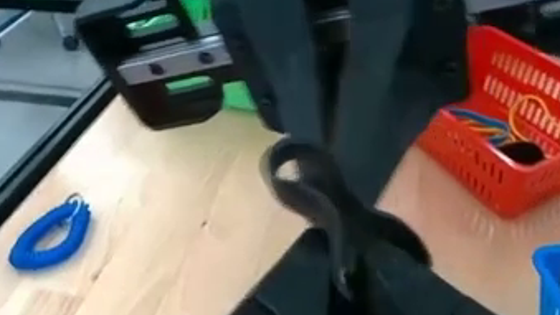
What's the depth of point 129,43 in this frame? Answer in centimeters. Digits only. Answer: 19.2
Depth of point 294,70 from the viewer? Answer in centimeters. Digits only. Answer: 14.4
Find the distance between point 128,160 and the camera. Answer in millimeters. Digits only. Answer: 426
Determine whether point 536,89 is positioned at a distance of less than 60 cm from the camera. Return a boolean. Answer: true
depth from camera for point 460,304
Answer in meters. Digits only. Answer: 0.071
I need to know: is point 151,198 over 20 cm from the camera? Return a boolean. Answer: true
